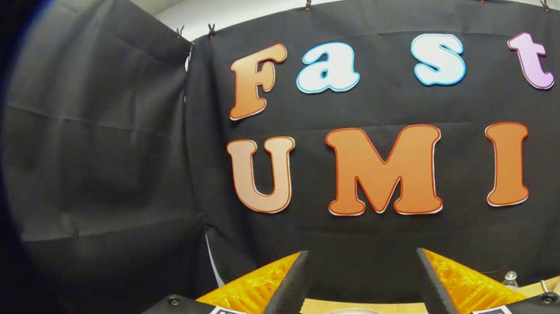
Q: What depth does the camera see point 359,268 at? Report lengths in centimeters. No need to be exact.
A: roughly 72 cm
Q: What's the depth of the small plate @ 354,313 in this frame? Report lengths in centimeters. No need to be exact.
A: roughly 60 cm
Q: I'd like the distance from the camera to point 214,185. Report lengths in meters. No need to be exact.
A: roughly 1.11 m
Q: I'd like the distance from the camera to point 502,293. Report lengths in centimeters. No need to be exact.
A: roughly 5 cm
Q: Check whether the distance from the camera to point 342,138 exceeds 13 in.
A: yes
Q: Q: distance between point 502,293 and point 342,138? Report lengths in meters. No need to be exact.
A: roughly 0.72 m
